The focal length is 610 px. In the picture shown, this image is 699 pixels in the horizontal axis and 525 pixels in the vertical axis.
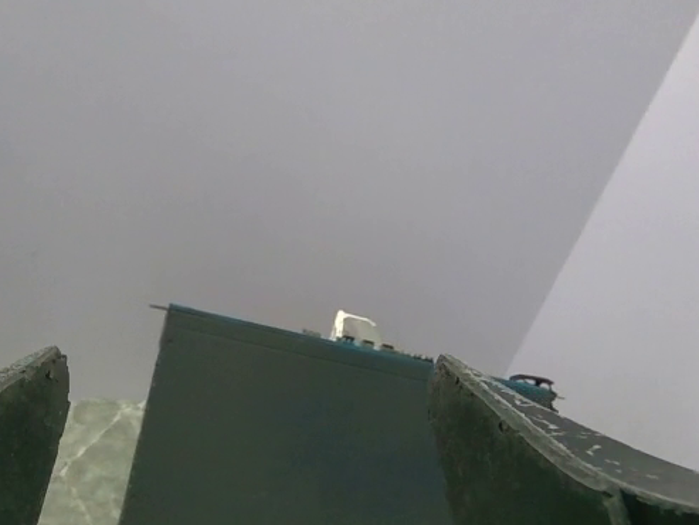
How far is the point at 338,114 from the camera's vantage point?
854 millimetres

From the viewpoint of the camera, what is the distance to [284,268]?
0.919 metres

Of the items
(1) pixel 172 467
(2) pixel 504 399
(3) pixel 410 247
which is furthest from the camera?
(3) pixel 410 247

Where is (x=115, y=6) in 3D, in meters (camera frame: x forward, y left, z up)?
(0.678, 0.266, 0.291)

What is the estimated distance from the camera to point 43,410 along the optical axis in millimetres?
122

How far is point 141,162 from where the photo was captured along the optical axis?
761 mm

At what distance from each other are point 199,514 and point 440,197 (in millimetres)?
610

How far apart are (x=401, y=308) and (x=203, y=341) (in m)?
0.522

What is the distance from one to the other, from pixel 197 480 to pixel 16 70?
0.494 meters

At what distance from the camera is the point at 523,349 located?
1209mm

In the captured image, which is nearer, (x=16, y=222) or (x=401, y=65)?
(x=16, y=222)

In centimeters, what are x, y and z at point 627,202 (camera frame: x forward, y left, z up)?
(108.5, -45.8, 9.9)

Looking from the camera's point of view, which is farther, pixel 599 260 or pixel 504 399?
pixel 599 260

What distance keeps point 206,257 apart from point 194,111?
204 millimetres

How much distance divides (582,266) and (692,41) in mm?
385

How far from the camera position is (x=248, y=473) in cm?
59.7

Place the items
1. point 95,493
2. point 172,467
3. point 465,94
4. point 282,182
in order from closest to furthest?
point 172,467
point 95,493
point 282,182
point 465,94

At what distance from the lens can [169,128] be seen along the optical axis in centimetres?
76.0

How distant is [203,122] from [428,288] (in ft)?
1.585

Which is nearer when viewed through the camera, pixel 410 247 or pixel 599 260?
pixel 410 247

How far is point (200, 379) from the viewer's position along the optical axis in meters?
0.582

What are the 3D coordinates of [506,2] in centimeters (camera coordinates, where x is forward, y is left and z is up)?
(89.8, -21.5, 36.1)

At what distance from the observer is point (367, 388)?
64.3cm
